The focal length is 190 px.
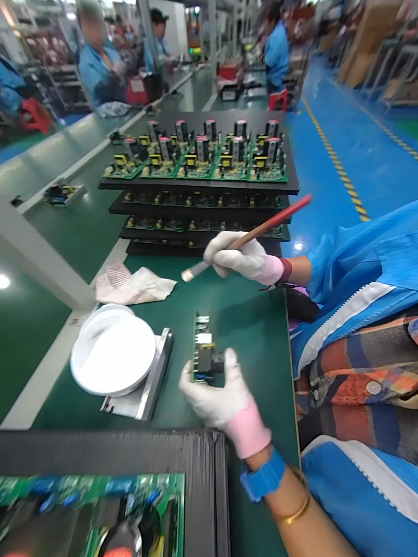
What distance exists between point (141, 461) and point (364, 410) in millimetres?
212

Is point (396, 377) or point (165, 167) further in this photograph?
point (165, 167)

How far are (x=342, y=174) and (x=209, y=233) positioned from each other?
2345 mm

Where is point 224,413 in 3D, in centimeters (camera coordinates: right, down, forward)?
(1.9, 16.8, 24.3)

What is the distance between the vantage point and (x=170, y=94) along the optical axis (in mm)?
1602

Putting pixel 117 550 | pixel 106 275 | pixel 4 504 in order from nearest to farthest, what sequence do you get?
pixel 117 550 → pixel 4 504 → pixel 106 275

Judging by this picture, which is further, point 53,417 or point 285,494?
point 53,417

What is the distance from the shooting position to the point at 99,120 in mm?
1367

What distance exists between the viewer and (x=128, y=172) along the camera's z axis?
404 millimetres

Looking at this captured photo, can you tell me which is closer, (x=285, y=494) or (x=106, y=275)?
(x=285, y=494)

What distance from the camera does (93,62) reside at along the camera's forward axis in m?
1.499

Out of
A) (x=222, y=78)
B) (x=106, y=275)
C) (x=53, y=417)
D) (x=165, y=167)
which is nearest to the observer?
(x=53, y=417)

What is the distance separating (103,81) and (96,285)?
211.0 centimetres

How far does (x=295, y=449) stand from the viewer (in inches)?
10.45

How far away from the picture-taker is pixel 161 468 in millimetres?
178

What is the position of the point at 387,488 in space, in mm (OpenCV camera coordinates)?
(123, 144, 134)

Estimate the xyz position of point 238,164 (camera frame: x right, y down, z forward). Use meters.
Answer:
(0.062, -0.238, 0.406)

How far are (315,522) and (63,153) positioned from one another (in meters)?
2.186

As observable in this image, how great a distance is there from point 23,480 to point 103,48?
8.607 feet

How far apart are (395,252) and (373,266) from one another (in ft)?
0.105

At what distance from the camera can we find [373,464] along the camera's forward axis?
0.146 metres

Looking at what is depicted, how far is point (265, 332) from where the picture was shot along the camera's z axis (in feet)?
1.236

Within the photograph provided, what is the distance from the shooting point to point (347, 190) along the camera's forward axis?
1.937m
